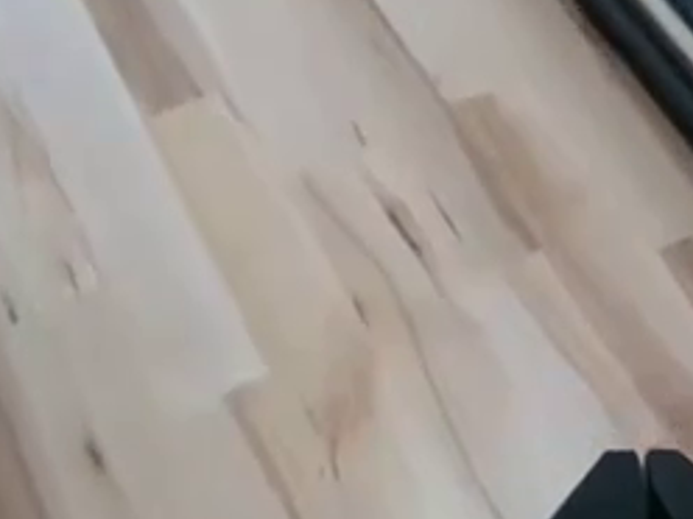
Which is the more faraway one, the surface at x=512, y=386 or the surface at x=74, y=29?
The surface at x=74, y=29.
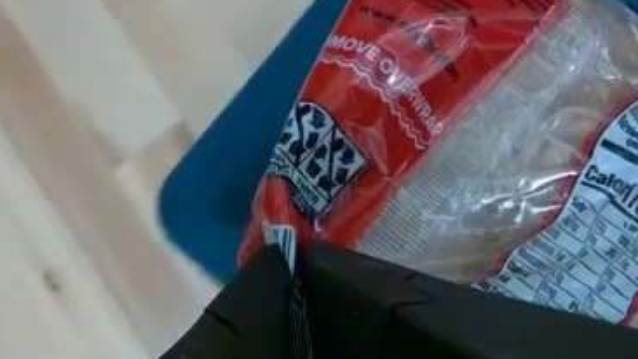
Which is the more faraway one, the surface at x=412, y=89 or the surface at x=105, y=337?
The surface at x=105, y=337.
